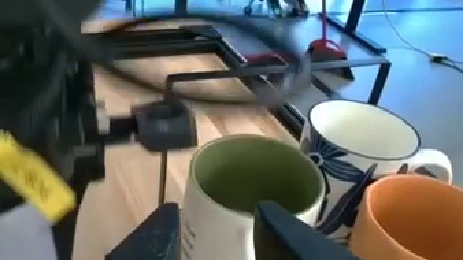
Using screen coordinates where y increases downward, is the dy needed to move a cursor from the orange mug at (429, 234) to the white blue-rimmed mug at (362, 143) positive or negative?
negative
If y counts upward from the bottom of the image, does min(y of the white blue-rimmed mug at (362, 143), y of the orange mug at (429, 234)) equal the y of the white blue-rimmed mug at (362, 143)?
no
